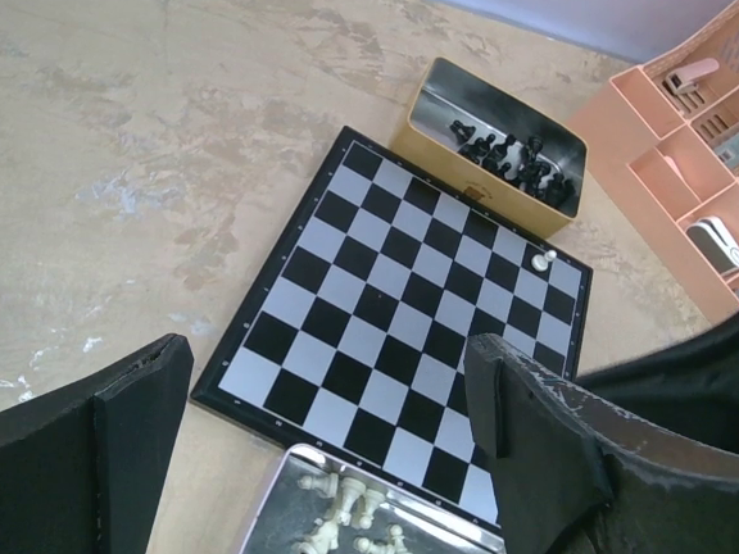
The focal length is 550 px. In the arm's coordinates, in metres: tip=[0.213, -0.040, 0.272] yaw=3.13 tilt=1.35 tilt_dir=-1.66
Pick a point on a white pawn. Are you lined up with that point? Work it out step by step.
White pawn: at (372, 498)
Where the gripper would land, going straight down: (216, 472)
Error right in the image ≈ 0.105 m
Error up in the image ≈ -0.013 m
Image right, in the arm's axes = (cos(yaw), sin(yaw)) = (cos(3.13), sin(3.13)) = (-1.000, 0.012)
Image up, in the arm's axes = (-sin(yaw), cos(yaw)) = (-0.012, -1.000)
Move = error right * image right + error up * image up = 0.105 * (-1.000, 0.012) + (-0.013) * (-0.012, -1.000) = (-0.105, 0.014) m
New position = tip + move = (0.213, -0.040) + (-0.105, 0.014) = (0.108, -0.026) m
Distance to move = sqrt((-0.105)^2 + 0.014^2) = 0.106 m
Lined up (within 0.02 m)? 0.106 >= 0.02, so no
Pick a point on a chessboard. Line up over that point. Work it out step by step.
Chessboard: at (398, 273)
Where the gripper would land, going straight down: (216, 472)
Error right in the image ≈ 0.127 m
Error up in the image ≈ 0.159 m
Image right, in the arm's axes = (cos(yaw), sin(yaw)) = (cos(3.13), sin(3.13)) = (-1.000, 0.012)
Image up, in the arm's axes = (-sin(yaw), cos(yaw)) = (-0.012, -1.000)
Move = error right * image right + error up * image up = 0.127 * (-1.000, 0.012) + 0.159 * (-0.012, -1.000) = (-0.129, -0.157) m
New position = tip + move = (0.213, -0.040) + (-0.129, -0.157) = (0.084, -0.197) m
Distance to move = sqrt((-0.129)^2 + (-0.157)^2) = 0.203 m
Lined up to begin with (within 0.02 m)? 0.203 >= 0.02, so no
